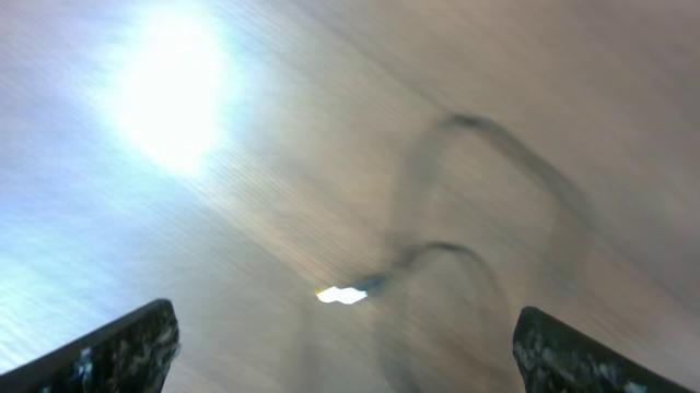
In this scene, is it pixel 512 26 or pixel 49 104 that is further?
pixel 512 26

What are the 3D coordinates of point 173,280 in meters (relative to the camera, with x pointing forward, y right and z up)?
(0.216, -0.109, -0.051)

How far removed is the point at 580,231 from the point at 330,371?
209 millimetres

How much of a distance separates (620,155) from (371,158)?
0.660 feet

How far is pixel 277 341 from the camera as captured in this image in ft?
0.738

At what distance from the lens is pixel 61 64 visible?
8.38 inches

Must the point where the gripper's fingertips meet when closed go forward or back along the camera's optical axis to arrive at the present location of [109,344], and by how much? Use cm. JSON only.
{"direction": "back", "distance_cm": 2.6}

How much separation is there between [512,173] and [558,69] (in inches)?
3.61

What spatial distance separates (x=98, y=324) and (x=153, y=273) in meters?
0.042

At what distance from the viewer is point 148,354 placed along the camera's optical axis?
0.082m

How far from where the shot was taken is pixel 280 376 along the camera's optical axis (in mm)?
224

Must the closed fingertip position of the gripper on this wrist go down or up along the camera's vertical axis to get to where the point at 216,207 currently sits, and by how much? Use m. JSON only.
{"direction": "up", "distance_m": 0.027}

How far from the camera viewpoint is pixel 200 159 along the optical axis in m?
0.223

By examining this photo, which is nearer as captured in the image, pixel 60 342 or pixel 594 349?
pixel 594 349

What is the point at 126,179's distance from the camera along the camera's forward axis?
0.215 meters

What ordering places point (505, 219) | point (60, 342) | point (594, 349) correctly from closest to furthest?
point (594, 349) → point (60, 342) → point (505, 219)

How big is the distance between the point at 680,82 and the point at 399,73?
0.241 m

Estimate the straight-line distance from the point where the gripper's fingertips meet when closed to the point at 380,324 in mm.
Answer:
152

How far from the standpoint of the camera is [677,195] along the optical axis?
0.928 feet

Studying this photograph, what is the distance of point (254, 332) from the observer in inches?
8.78

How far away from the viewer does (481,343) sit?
9.76 inches

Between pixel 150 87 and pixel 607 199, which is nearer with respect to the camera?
pixel 150 87

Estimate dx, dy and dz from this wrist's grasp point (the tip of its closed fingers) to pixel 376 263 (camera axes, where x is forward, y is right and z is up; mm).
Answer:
(143, 18, -11)

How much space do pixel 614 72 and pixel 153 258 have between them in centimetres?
36.3

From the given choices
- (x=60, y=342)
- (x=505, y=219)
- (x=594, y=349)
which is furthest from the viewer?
(x=505, y=219)

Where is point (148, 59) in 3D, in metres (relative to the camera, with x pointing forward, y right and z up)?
(0.221, -0.128, 0.087)

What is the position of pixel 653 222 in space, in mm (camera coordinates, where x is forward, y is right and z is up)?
(278, 239, -19)
